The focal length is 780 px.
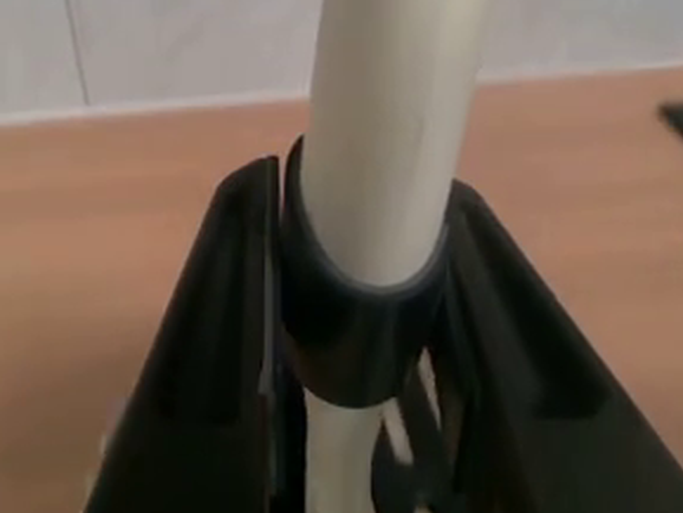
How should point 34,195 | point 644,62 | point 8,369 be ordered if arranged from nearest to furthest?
point 8,369, point 34,195, point 644,62

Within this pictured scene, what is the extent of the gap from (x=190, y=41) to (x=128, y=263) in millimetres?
206

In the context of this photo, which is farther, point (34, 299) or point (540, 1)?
point (540, 1)

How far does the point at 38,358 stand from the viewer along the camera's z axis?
421 millimetres

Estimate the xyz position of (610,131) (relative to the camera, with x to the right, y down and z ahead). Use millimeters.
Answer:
(224, -105, 647)

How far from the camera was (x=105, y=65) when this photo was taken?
0.597 metres

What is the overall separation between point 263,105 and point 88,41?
0.151m

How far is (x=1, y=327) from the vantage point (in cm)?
43.6

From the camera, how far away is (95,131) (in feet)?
1.953

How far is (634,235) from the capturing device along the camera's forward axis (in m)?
0.553

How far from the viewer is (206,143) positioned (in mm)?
594

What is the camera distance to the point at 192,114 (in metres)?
0.625

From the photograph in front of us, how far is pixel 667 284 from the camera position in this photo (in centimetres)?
51.8

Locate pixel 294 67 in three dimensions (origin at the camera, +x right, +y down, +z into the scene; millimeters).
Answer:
(-39, -157, 626)

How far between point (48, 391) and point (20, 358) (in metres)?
0.030

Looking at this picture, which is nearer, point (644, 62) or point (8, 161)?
point (8, 161)

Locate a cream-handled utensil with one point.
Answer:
(410,31)

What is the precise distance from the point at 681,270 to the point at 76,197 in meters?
0.420
